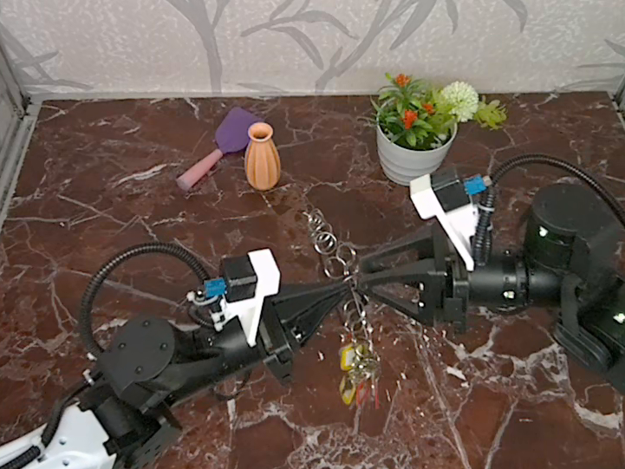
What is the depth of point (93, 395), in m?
0.591
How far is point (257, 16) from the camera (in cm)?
113.3
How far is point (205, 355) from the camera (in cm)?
60.2
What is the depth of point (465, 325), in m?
0.576
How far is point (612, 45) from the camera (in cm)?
118.9
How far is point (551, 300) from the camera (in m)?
0.585
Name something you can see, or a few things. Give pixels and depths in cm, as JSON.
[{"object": "orange ribbed vase", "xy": [263, 165], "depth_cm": 103.4}, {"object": "white pot artificial plant", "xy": [415, 125], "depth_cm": 98.8}]
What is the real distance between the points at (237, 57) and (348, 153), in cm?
27.9
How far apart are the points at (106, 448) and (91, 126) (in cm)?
74.3
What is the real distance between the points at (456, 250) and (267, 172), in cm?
51.3
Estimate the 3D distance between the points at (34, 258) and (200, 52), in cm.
46.3
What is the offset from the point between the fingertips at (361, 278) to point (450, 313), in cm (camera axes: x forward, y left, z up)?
-4.8, -7.6, -2.2
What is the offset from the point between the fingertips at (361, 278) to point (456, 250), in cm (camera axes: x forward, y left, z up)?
-4.8, -8.1, 3.5
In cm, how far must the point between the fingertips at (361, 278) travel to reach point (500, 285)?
13.0
